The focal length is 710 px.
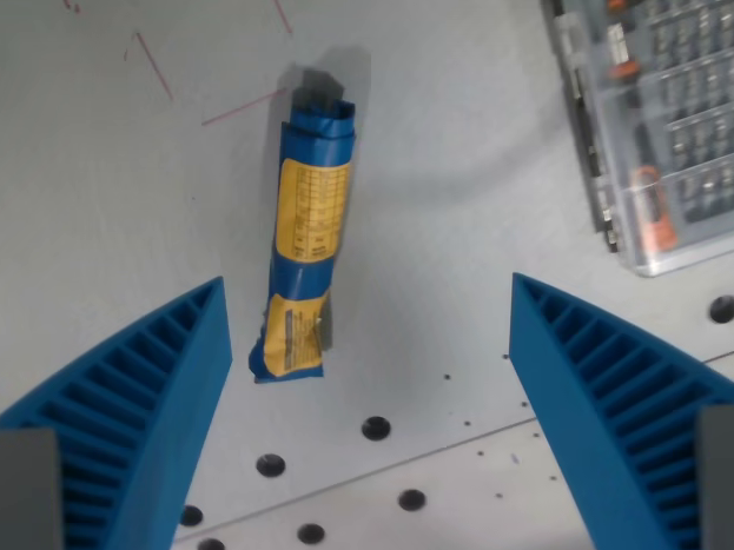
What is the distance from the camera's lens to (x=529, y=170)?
36.5 centimetres

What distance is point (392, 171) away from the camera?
364 mm

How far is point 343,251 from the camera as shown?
1.256ft

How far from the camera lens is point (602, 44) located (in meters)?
0.33

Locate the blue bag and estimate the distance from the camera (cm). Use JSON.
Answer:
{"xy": [306, 236], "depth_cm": 34.0}

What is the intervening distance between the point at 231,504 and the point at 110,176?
221 mm

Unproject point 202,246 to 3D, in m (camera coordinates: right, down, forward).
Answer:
(-0.087, -0.015, 0.379)

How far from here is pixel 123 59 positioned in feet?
1.11

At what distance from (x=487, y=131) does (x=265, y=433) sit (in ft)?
0.73

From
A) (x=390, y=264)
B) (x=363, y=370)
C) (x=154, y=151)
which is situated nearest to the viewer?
(x=154, y=151)

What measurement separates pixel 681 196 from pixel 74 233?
30.9 centimetres

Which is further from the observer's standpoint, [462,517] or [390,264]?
[462,517]

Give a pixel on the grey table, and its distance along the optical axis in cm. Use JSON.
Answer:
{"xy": [465, 207], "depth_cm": 37.3}

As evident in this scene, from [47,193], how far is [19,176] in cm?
1.5

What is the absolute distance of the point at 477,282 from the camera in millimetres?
392

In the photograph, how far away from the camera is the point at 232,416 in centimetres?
42.6

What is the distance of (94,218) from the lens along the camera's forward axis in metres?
0.37

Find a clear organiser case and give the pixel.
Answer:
(666, 113)

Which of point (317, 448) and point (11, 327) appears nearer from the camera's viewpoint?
point (11, 327)

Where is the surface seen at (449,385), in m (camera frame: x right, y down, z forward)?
(0.049, 0.066, 0.422)
